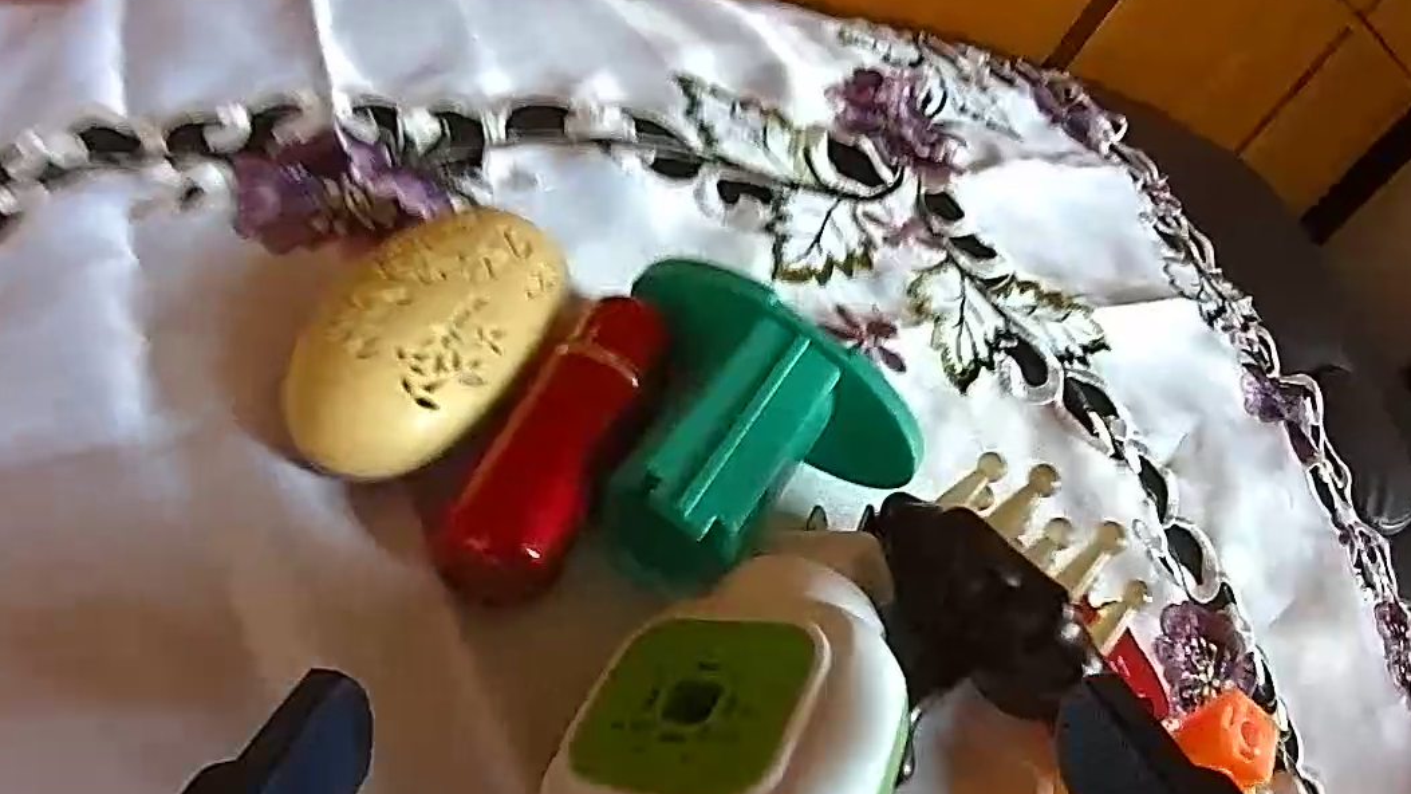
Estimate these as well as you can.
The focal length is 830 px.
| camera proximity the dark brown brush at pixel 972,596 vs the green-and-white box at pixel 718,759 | green-and-white box |
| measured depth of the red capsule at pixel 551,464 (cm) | 15.0 |
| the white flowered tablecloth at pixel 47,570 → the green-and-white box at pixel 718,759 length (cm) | 12.4 |
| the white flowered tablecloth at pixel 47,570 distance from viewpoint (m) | 0.113 |
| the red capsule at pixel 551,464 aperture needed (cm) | 2.3 |
